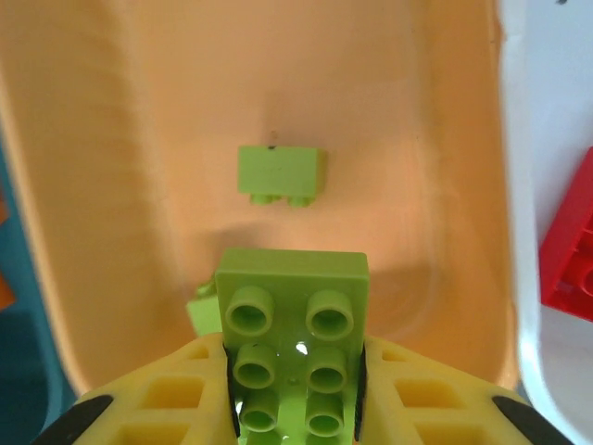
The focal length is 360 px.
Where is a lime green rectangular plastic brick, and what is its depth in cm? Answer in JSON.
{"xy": [293, 305], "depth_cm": 7.6}
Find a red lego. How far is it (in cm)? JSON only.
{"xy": [567, 247], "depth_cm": 14.1}
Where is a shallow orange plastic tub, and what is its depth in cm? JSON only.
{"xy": [132, 99], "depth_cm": 17.4}
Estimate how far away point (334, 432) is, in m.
0.085
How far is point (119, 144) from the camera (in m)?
0.165
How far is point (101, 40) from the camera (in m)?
0.159
